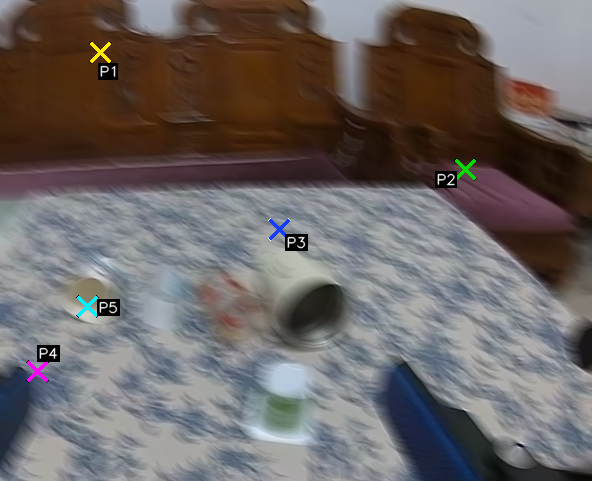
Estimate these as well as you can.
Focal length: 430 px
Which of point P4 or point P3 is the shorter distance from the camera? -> Point P4
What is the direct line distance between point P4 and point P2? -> 1.64 m
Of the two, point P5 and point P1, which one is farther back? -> Point P1
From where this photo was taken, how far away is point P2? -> 1.64 m
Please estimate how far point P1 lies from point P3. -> 1.13 m
